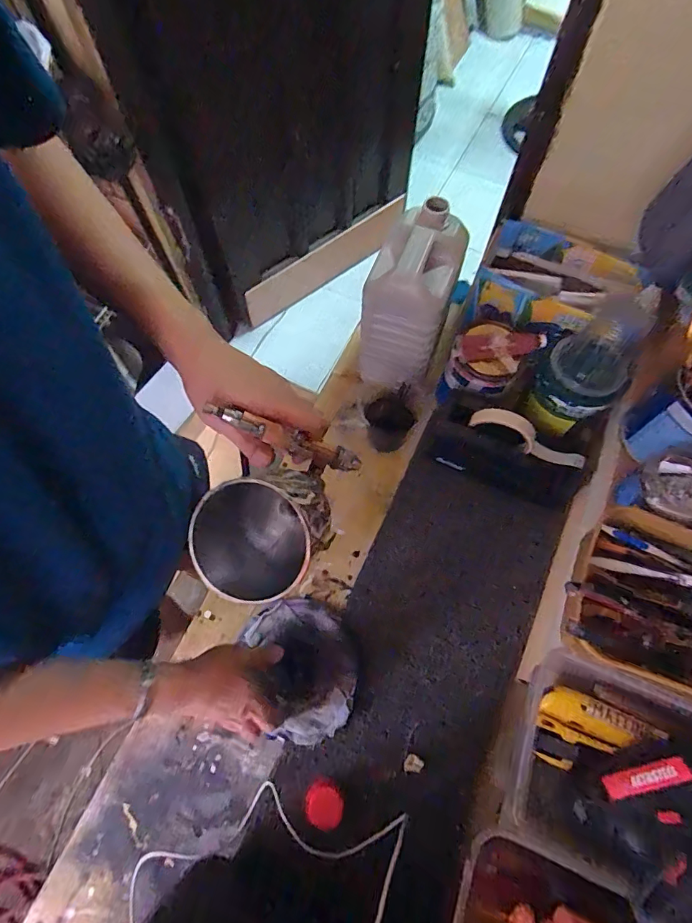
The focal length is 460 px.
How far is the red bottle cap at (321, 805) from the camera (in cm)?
50.3
